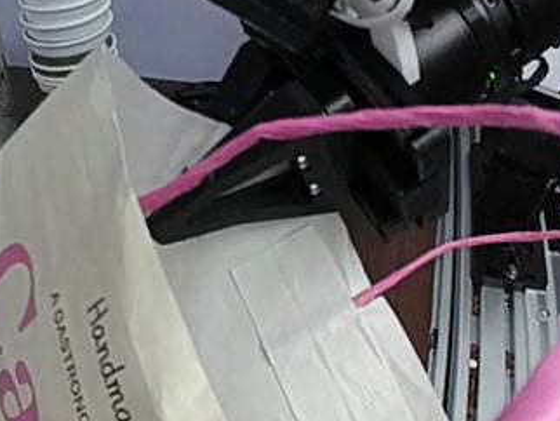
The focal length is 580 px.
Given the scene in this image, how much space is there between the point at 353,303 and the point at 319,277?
17mm

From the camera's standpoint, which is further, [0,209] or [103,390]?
[0,209]

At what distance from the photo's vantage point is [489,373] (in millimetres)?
421

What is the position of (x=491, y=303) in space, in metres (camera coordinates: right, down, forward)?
(0.179, 0.079, 0.472)

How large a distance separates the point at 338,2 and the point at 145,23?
25.93 inches

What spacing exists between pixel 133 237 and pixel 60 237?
0.025m

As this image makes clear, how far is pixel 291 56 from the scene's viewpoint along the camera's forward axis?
19.1cm

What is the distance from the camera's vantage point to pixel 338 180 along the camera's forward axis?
0.689 ft

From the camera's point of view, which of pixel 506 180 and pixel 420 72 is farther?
pixel 506 180

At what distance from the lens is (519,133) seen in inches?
17.83

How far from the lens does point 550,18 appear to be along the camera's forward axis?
0.199 metres

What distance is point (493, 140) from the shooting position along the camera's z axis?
0.472 metres

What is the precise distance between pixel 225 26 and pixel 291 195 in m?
0.556

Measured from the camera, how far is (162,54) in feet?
2.537

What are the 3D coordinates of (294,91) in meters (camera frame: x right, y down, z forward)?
(0.005, -0.038, 0.186)

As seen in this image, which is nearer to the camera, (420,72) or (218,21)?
(420,72)

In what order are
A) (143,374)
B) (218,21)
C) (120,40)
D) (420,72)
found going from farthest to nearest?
(120,40) → (218,21) → (420,72) → (143,374)

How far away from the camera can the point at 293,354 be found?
0.212m

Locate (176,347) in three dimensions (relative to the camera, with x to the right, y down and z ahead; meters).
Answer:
(-0.019, 0.026, 0.108)

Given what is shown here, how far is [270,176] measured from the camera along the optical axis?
0.717 ft

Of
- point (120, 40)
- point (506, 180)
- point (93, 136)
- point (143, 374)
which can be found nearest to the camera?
point (143, 374)

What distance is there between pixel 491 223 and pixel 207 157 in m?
0.397

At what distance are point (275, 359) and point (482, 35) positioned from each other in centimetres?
13.7
